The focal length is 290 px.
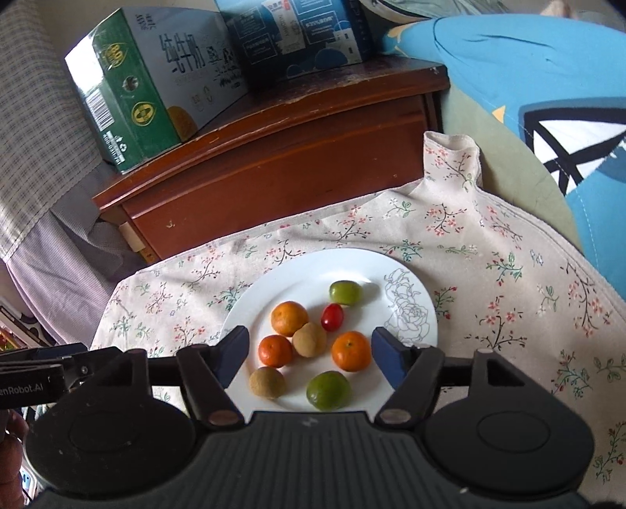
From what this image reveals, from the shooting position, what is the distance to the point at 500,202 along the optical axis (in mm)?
193

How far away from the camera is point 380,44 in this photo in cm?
40.3

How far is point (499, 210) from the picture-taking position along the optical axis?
20.1 centimetres

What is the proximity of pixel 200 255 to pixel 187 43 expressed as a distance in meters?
0.320

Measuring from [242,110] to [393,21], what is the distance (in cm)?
30.8

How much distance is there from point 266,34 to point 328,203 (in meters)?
0.351

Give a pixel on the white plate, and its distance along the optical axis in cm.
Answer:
(407,313), 23.8 cm

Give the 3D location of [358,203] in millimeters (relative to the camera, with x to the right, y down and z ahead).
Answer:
(64, -79, 374)

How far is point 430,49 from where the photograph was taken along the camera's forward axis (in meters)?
0.251

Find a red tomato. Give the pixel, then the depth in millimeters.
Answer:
[333, 316], 250 millimeters

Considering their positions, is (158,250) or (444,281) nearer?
(444,281)

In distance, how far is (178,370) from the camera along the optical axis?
8.3 cm

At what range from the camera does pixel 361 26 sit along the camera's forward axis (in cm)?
36.4

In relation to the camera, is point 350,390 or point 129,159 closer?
point 350,390

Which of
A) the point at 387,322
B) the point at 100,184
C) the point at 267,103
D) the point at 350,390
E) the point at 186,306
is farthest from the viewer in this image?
the point at 100,184

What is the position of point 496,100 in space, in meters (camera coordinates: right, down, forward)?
(0.154, -0.134, 0.174)

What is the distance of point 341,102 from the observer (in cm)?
27.3

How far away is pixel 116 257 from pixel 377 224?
55.2cm

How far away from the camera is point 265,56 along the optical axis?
0.440 metres
